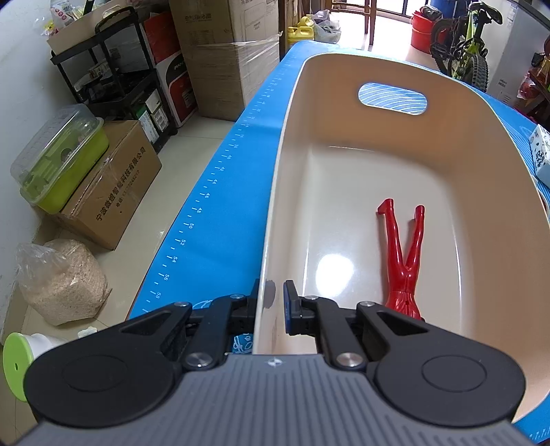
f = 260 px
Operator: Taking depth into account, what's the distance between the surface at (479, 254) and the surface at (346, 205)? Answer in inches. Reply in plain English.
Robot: It comes to 6 inches.
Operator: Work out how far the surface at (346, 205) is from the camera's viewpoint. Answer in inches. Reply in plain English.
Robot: Looks like 10 inches.
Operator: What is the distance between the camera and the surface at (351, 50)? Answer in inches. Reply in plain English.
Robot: Maybe 18 inches.
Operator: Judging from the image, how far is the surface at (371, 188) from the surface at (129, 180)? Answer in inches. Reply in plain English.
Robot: My estimate is 30 inches.
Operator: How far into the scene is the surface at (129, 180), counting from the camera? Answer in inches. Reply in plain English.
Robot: It's 29 inches away.
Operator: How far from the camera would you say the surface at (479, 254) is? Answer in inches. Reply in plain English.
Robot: Maybe 8 inches.
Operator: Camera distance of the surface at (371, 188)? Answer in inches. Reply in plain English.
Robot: That's 10 inches.
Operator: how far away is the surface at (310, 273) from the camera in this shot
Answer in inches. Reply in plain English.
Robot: 9 inches, roughly.
